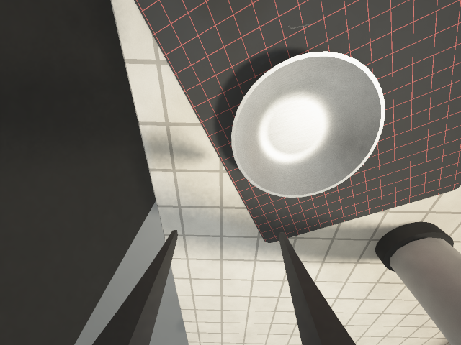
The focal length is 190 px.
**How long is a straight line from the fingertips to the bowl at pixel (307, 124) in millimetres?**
138

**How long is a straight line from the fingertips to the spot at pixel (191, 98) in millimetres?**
134

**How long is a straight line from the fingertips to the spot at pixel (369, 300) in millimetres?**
431

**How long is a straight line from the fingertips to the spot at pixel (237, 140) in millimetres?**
87

